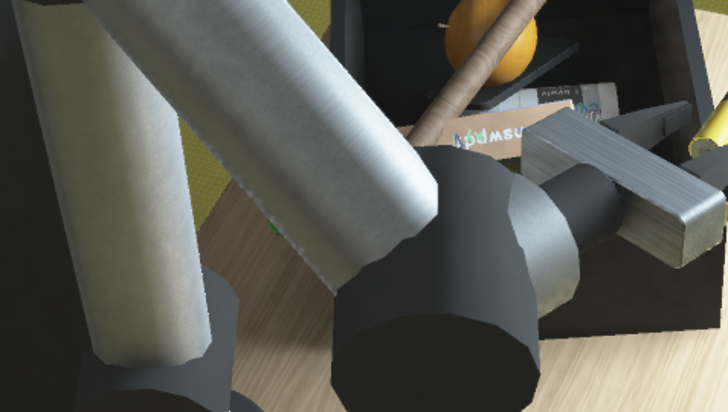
[request] Can you tell me which is farther away, the battery @ (727,118) or the spot at (312,86)?
[reply] the battery @ (727,118)
[request] Need depth of the spot at (653,286) from the camera. A rough figure will do.
[reply] approximately 1.4 meters
[request] Find the depth of the spot at (513,26). A rough figure will do.
[reply] approximately 1.5 meters
[request] Give me the depth of the spot at (379,40). A rough figure will do.
[reply] approximately 1.7 meters
[request] What's the 3D distance the spot at (379,40) to the battery @ (727,118)? A rough figure will do.
[reply] approximately 0.7 meters
[request] What's the camera depth reading for the spot at (315,394)? A rough figure will do.
[reply] approximately 1.4 meters
[request] the depth at the spot at (539,96)? A rough figure will do.
[reply] approximately 1.5 meters
